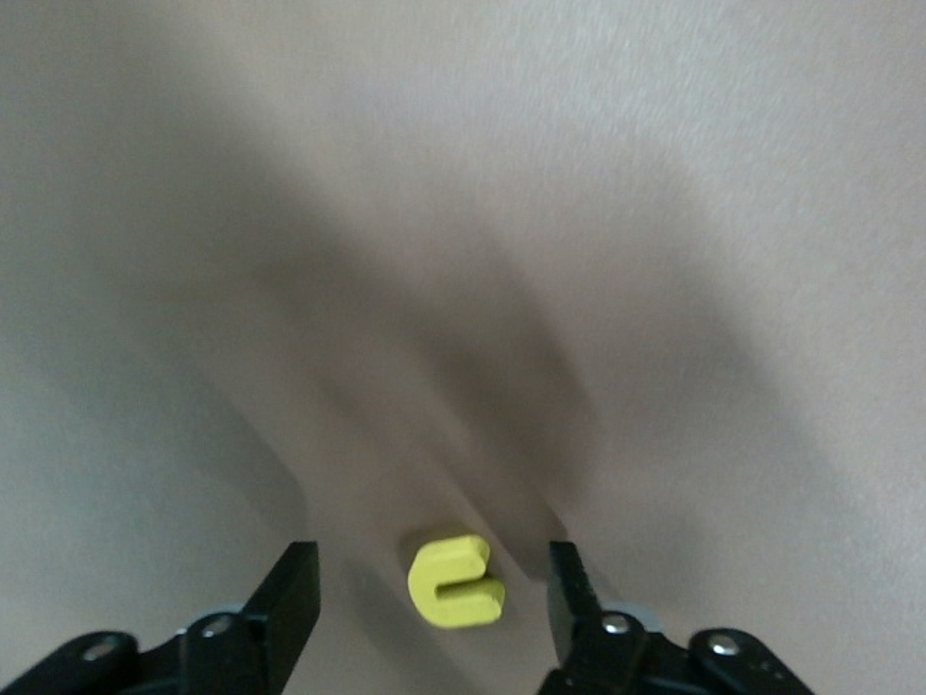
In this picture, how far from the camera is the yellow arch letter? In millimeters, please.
161 millimetres
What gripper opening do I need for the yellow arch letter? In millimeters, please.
24 millimetres
